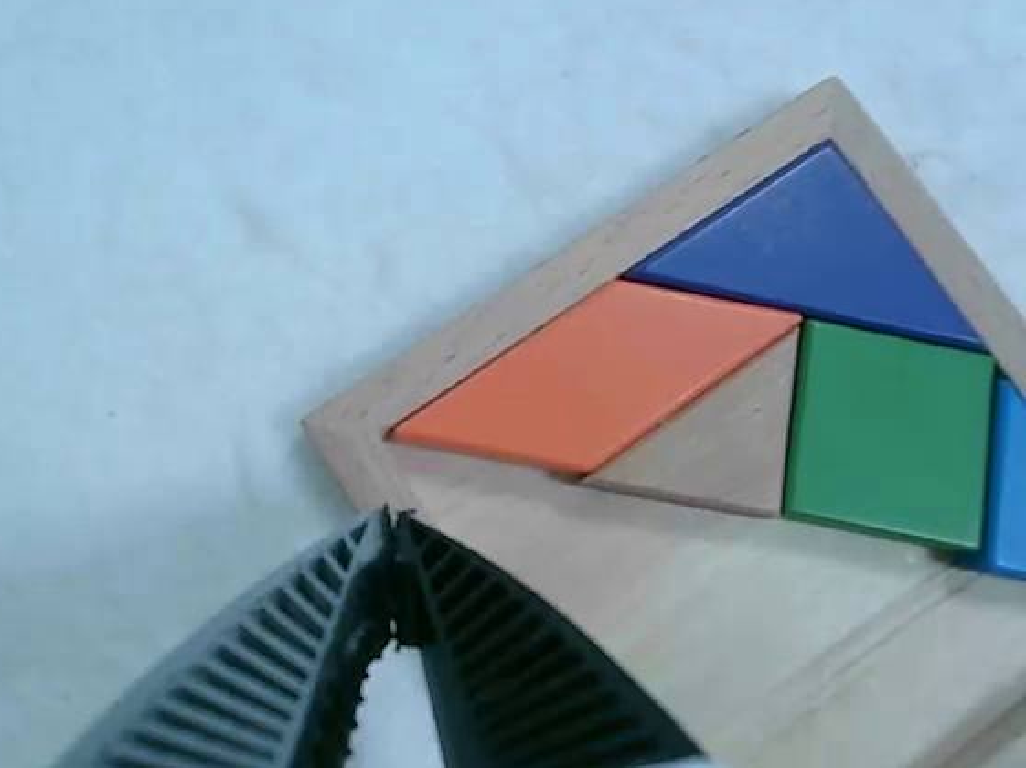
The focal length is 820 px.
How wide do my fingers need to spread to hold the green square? about 3.4 cm
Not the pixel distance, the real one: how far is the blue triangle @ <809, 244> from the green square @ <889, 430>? about 3.5 cm
